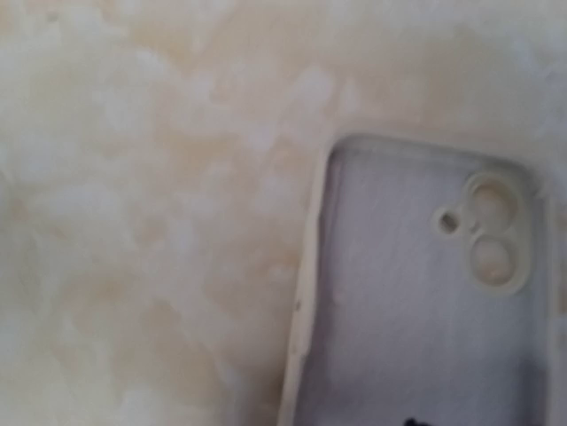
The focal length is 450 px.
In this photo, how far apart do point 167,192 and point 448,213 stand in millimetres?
88

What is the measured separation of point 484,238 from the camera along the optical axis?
0.136m

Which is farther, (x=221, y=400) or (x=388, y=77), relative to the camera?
(x=388, y=77)

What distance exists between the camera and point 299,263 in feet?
0.429

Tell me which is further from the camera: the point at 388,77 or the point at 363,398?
the point at 388,77

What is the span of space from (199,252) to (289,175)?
36 mm

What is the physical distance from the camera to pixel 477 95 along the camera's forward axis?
0.153 meters

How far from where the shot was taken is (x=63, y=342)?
119mm

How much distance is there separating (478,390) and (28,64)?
185mm

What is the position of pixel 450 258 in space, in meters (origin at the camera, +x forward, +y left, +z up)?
(0.134, -0.053, -0.014)

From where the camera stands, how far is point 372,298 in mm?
129

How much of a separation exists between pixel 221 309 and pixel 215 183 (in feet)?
0.125

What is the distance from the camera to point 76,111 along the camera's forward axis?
0.142 meters

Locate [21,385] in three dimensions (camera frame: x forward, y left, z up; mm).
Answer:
(115, 74, -49)

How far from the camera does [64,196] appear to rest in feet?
0.435

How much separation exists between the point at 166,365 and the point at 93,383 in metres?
0.022

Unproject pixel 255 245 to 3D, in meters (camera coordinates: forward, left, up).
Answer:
(0.131, 0.007, -0.009)

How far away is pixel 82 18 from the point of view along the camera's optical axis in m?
0.154

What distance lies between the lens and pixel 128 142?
139mm

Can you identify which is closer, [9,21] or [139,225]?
[139,225]

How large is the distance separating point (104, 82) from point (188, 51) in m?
0.031
